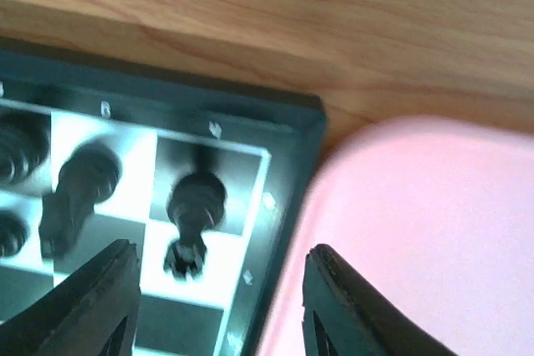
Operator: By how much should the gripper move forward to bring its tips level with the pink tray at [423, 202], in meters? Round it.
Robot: Approximately 0.03 meters
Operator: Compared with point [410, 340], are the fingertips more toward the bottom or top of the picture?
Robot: Top
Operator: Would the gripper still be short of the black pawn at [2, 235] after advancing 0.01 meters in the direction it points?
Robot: Yes
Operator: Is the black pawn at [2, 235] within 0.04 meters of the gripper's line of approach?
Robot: No
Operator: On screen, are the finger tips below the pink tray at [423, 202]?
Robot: Yes
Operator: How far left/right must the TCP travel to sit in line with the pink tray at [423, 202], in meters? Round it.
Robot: Right: 0.07 meters
